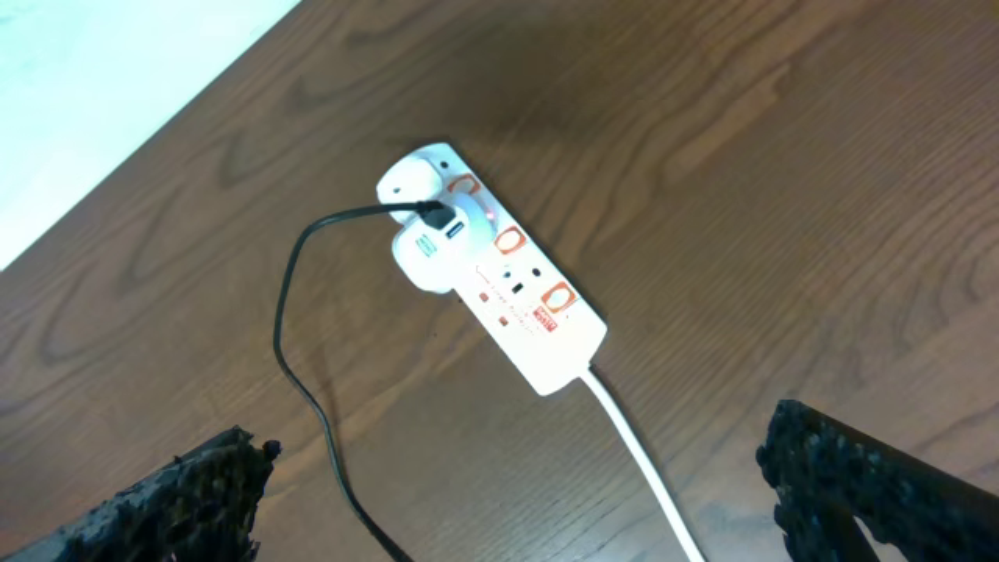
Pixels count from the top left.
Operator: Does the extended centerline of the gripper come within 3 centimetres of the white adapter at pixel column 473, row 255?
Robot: No.
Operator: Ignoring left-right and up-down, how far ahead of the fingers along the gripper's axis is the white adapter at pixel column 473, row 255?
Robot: 0.251 metres.
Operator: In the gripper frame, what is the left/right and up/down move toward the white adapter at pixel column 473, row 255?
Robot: Left: 0.016 metres, then down: 0.058 metres.
